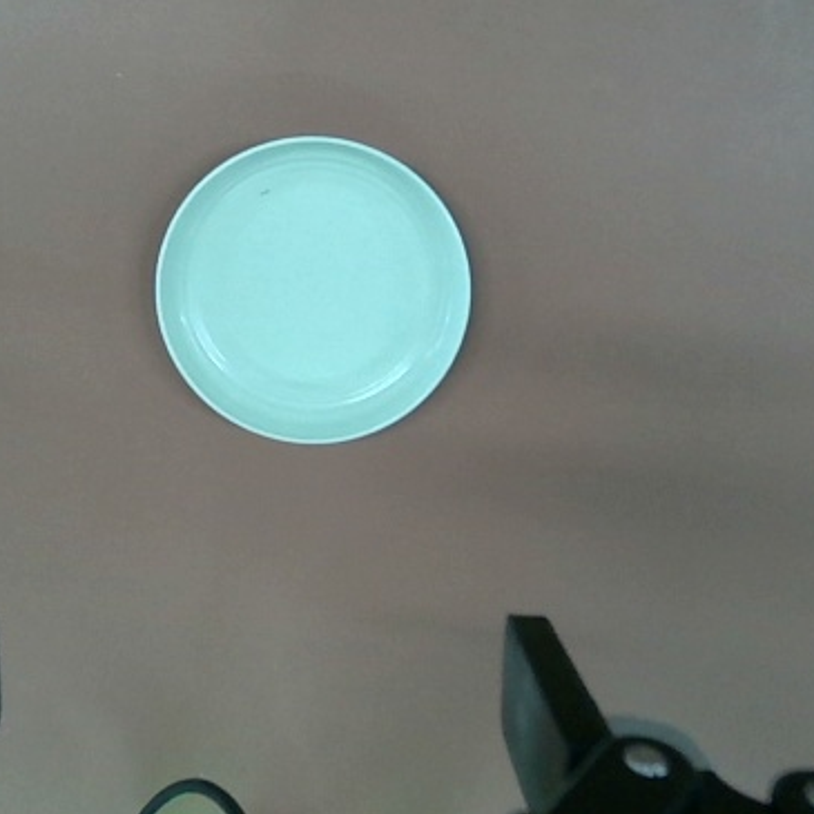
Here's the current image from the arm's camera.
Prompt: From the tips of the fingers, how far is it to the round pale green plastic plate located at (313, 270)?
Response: 41 centimetres

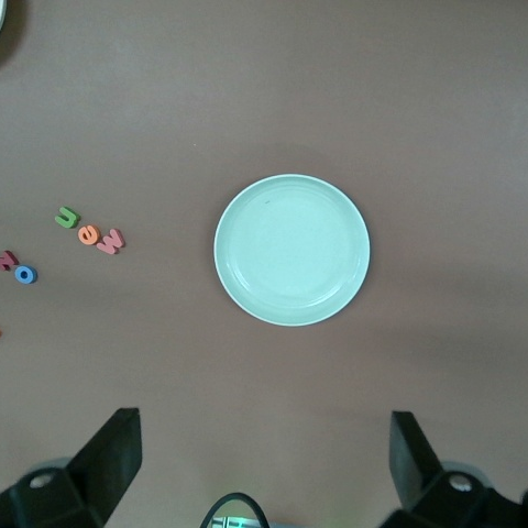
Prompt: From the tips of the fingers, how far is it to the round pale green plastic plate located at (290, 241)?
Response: 41 centimetres

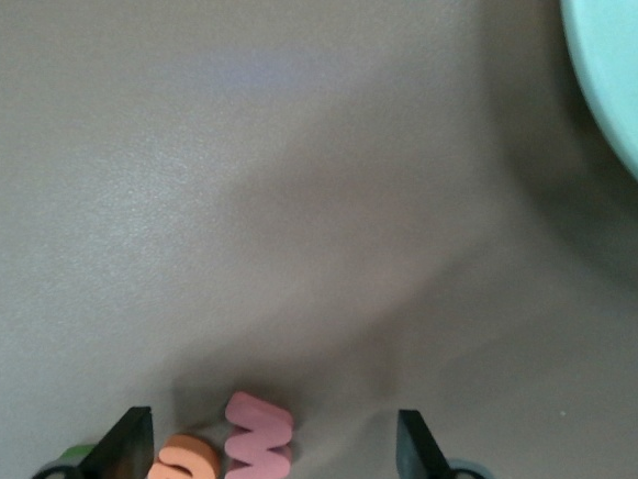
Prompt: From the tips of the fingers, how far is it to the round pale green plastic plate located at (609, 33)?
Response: 16 centimetres

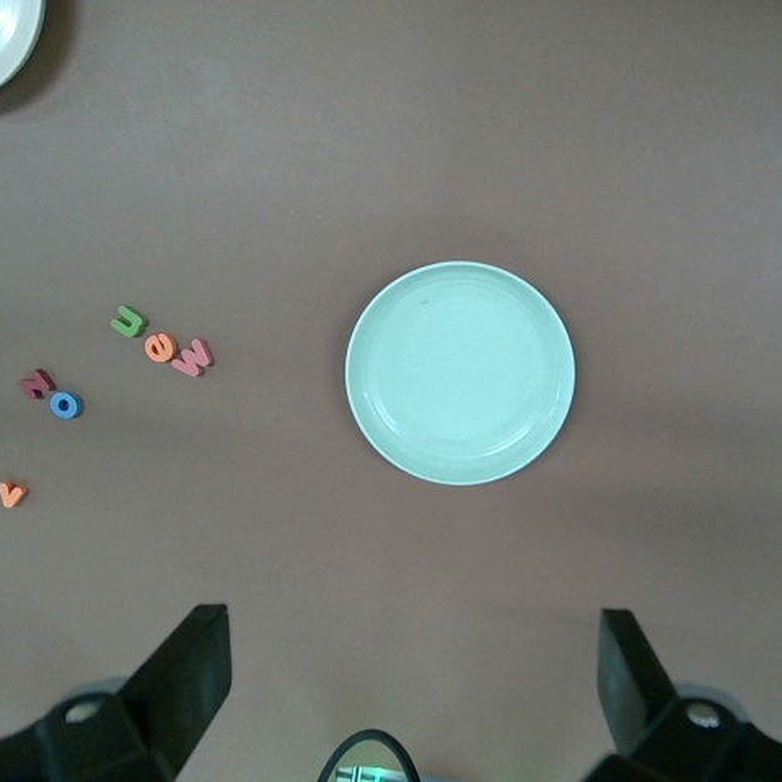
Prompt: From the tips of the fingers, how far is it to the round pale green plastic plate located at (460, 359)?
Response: 41 centimetres

